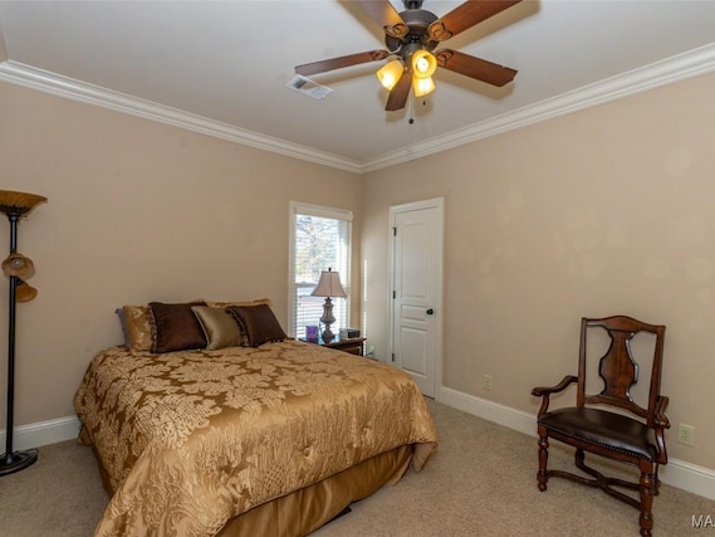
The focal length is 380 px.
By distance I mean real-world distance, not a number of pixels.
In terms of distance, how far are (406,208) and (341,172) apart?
1.03m

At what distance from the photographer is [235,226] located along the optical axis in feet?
13.0

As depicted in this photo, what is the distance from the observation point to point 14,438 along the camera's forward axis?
287 cm

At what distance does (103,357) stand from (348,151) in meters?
3.15

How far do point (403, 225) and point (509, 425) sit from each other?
2.33 metres

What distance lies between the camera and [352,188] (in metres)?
4.97

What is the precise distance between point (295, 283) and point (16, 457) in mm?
2611

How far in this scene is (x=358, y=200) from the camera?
5.03 metres

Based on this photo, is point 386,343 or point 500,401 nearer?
point 500,401

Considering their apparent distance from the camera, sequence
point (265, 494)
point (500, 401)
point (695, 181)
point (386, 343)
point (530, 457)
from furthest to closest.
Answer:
point (386, 343)
point (500, 401)
point (530, 457)
point (695, 181)
point (265, 494)

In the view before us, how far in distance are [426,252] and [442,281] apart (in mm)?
391

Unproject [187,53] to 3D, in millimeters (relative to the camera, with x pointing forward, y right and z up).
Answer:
(2582, -1118, 1422)

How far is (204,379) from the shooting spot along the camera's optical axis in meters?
2.30

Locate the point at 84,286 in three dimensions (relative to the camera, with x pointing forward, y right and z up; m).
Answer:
(3.14, -2.17, -0.14)

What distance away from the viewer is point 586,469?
98.7 inches

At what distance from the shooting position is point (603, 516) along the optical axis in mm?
2143

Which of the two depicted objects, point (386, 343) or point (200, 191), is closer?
point (200, 191)

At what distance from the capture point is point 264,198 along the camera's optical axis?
4.16m

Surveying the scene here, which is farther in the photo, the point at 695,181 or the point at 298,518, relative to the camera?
the point at 695,181

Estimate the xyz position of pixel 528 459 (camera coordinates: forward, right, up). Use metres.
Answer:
(2.80, 1.27, -1.42)

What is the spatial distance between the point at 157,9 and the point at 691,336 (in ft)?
12.4

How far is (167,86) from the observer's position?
3045mm

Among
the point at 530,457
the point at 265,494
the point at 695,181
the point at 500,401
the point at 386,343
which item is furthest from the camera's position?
the point at 386,343
